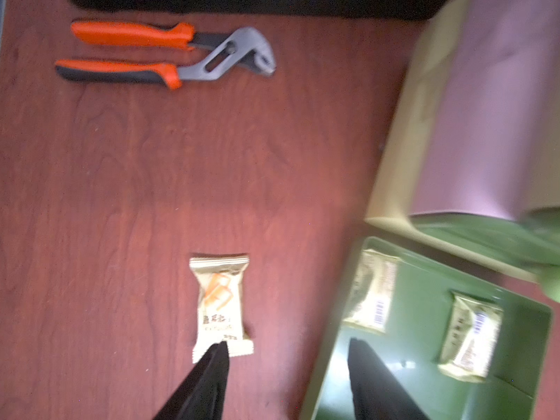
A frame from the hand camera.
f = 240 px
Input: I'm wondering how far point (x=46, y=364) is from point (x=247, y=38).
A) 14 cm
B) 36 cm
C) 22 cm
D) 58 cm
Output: B) 36 cm
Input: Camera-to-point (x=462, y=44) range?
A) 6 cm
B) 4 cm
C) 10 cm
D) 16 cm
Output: D) 16 cm
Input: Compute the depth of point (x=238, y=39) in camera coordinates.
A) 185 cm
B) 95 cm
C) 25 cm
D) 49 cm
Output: C) 25 cm
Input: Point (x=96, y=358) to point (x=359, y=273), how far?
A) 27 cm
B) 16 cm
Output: A) 27 cm
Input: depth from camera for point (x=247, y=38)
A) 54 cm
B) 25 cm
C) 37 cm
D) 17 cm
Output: B) 25 cm
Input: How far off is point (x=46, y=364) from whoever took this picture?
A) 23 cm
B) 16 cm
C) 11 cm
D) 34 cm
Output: A) 23 cm
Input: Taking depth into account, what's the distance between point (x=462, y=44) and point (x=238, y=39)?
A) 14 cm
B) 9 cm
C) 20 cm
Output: C) 20 cm
